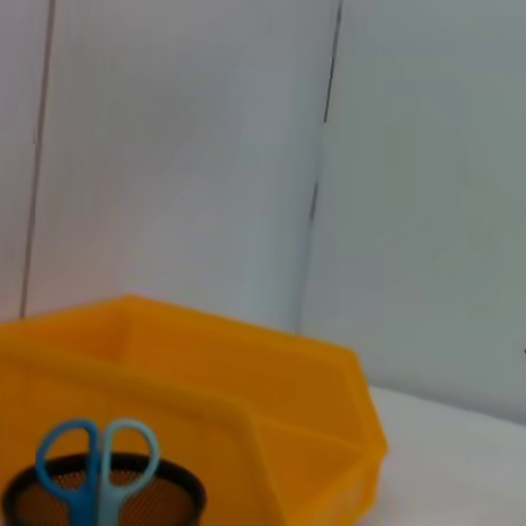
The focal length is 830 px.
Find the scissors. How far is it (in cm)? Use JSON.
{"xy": [94, 504], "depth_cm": 36.0}
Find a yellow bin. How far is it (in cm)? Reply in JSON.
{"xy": [318, 432], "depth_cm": 55.3}
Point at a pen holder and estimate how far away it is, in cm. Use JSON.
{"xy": [167, 507], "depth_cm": 37.7}
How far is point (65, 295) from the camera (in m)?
0.562
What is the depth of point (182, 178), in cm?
66.7
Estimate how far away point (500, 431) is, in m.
0.776
